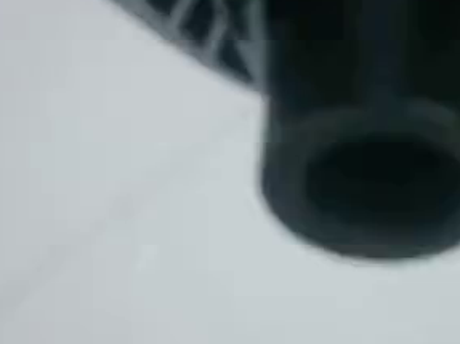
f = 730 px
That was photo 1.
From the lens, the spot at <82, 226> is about 25.2 centimeters away.
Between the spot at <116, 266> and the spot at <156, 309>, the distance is 2.1 centimeters.
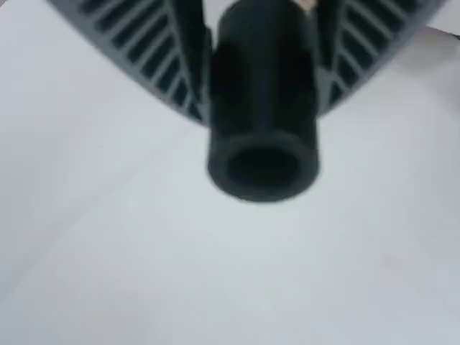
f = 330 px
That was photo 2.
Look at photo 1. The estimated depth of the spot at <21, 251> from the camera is 25.5 centimeters.
